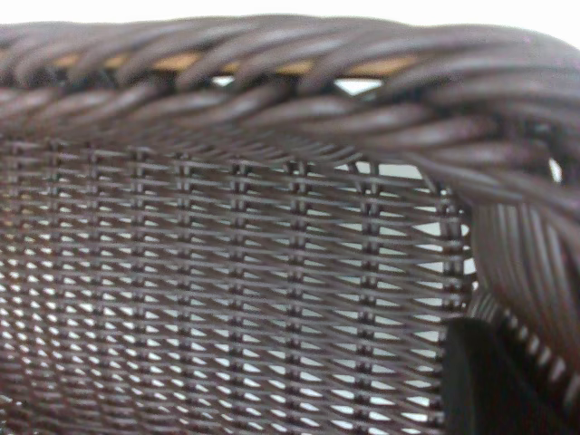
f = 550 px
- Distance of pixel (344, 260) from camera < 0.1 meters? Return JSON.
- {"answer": false}
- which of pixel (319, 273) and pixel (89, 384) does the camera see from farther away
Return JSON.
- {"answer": "pixel (89, 384)"}
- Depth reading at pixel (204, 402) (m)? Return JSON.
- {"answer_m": 0.233}
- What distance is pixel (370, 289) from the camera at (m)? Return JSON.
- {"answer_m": 0.198}
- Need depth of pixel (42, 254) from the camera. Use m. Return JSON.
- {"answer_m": 0.240}
